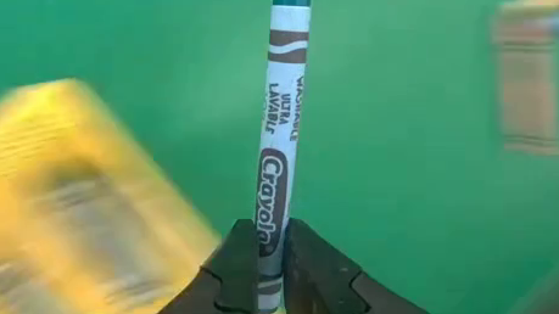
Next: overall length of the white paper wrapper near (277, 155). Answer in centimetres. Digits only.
7.0

